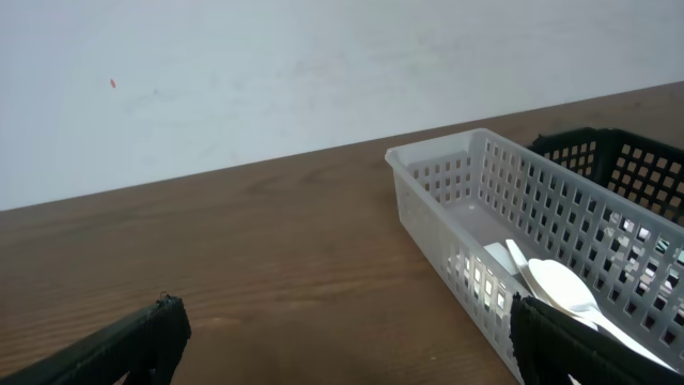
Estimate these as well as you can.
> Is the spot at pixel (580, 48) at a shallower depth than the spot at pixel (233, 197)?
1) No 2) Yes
1
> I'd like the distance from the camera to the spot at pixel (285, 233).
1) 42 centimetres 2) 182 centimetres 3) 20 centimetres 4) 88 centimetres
1
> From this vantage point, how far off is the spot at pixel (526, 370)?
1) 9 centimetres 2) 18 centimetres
1
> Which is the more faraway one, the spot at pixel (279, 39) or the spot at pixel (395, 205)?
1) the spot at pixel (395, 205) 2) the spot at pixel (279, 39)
2
